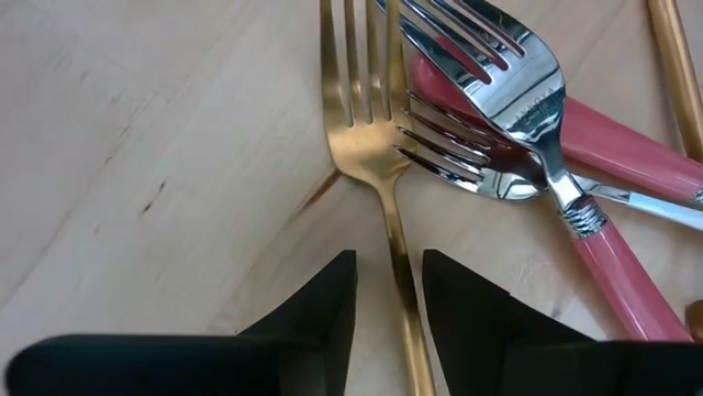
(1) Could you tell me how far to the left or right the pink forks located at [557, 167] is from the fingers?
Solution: 4.6 centimeters to the right
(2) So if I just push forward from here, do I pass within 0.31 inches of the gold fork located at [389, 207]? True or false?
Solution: false
